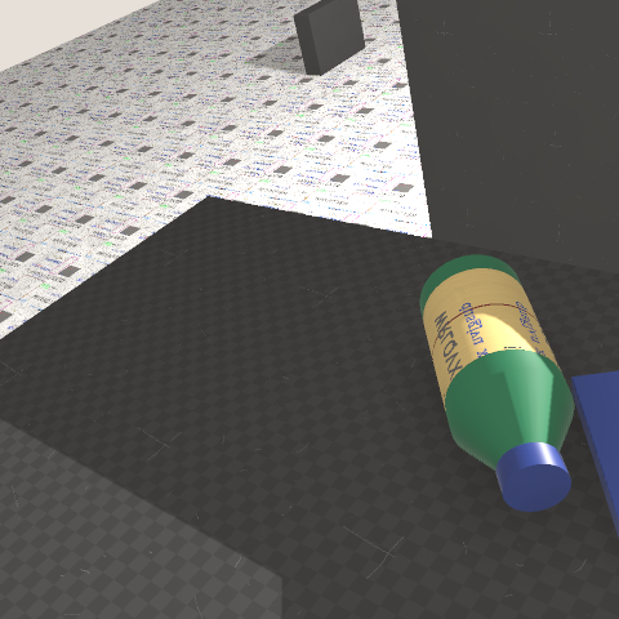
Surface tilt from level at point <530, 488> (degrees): 90
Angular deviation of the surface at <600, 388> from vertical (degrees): 90
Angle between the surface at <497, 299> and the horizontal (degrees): 16
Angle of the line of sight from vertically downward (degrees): 56
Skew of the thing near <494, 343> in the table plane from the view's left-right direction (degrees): 89
